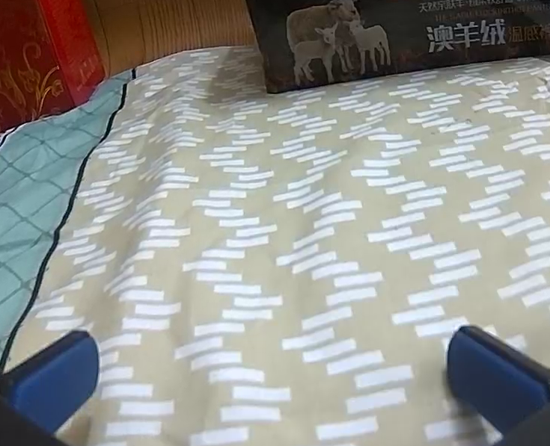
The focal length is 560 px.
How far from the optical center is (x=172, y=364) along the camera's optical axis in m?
0.16

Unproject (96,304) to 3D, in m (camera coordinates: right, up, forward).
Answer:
(-0.067, -0.031, 0.198)

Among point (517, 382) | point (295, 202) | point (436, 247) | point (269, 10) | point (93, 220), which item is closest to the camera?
point (517, 382)

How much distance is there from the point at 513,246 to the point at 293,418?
0.09 metres

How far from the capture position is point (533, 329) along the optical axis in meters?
0.14

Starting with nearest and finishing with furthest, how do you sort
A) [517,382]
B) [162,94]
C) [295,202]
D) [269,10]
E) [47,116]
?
[517,382] → [295,202] → [269,10] → [162,94] → [47,116]

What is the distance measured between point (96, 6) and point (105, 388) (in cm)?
40.4

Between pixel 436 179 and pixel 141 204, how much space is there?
5.06 inches

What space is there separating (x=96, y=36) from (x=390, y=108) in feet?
1.06

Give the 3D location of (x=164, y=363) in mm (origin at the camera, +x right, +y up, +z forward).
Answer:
(-34, -44, 166)

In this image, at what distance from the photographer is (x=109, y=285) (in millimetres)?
204

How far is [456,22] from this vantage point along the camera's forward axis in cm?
30.1

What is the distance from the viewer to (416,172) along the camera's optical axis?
0.22m

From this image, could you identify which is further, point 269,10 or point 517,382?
point 269,10

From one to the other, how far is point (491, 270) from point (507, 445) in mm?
107

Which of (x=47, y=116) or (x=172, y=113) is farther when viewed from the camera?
(x=47, y=116)

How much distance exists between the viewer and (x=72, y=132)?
34.4 cm

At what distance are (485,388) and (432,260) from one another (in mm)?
69

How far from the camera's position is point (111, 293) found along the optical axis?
197 mm

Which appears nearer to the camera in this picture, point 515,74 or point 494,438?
point 494,438

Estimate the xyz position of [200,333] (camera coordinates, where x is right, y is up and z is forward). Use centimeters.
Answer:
(-2.4, -3.6, 17.3)

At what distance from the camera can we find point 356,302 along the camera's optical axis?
0.568 feet

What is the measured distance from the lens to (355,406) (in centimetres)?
14.2
